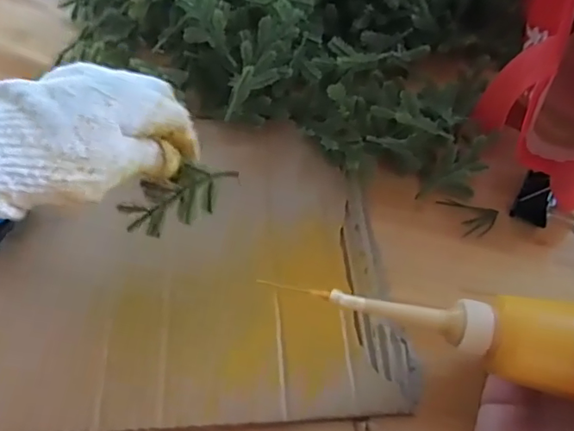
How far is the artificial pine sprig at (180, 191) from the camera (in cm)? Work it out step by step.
Opposite edges: (134, 220), (238, 176)
Physical size: about 7.1 cm
Size in the image = sqrt((238 - 134)^2 + (220 - 176)^2) = 113 px
Focal length: about 530 px
Depth = focal length * physical size / size in the image = 530 * 7.1 / 113 = 33.3 cm
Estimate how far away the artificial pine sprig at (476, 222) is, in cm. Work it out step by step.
Opposite edges: (435, 202), (497, 215)
Physical size: about 5.1 cm
Size in the image = sqrt((497 - 435)^2 + (215 - 202)^2) = 63 px
Depth = focal length * physical size / size in the image = 530 * 5.1 / 63 = 42.9 cm
